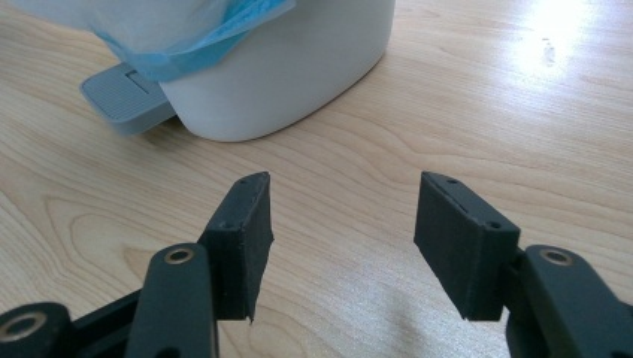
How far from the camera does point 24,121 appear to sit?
23.4 centimetres

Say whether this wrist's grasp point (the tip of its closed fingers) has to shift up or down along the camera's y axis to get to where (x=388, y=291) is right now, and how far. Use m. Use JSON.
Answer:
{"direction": "down", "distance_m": 0.040}

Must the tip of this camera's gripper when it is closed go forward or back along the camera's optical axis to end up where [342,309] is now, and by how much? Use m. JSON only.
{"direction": "forward", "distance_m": 0.018}

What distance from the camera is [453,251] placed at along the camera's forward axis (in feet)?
0.265

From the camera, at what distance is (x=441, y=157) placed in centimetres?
17.6

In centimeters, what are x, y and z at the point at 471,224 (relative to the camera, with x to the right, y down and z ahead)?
(3.5, 1.0, 7.3)

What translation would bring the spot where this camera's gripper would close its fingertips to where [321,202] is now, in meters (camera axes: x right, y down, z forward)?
(-0.006, 0.005, 0.053)

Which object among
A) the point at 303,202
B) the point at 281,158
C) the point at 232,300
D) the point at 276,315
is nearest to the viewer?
the point at 232,300

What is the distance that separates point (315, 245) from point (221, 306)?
7.9 centimetres

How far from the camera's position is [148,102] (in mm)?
182

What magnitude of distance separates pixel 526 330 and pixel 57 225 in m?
0.208

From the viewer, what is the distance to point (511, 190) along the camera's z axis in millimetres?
159

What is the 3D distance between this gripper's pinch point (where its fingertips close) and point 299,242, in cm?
4.8

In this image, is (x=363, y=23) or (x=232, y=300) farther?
(x=363, y=23)

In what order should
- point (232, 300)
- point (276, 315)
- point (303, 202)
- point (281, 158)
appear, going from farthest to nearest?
point (281, 158), point (303, 202), point (276, 315), point (232, 300)

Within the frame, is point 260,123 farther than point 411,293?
Yes

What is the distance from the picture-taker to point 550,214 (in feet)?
0.488

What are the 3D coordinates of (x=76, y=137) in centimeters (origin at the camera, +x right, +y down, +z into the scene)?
(-16.1, -2.7, 21.7)

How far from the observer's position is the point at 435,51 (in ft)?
0.789

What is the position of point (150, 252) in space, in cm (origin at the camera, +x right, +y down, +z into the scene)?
(-8.0, 3.6, 15.5)

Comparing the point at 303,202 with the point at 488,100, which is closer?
the point at 303,202

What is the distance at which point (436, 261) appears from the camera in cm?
9.1

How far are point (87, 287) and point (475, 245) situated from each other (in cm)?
16.2

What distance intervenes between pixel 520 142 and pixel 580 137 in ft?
0.104

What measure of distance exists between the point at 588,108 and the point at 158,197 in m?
0.251

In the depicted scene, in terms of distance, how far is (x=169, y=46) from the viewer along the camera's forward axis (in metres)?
0.137

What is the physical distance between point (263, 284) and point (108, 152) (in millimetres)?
140
